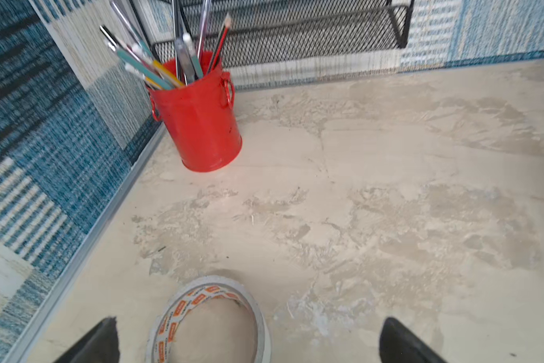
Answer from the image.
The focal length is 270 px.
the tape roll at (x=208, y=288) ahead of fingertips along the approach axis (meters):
0.098
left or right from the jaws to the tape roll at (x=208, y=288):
left
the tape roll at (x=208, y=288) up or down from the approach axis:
down
